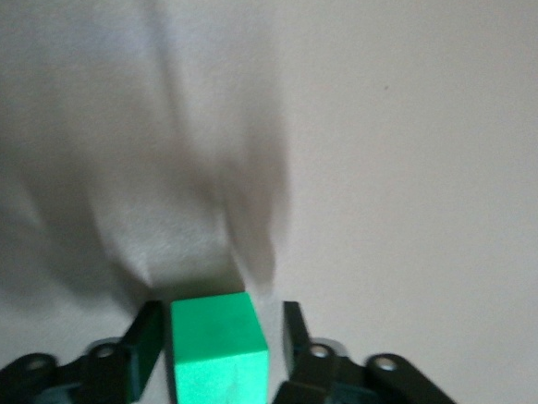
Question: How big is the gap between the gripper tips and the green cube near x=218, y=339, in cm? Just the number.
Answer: 4

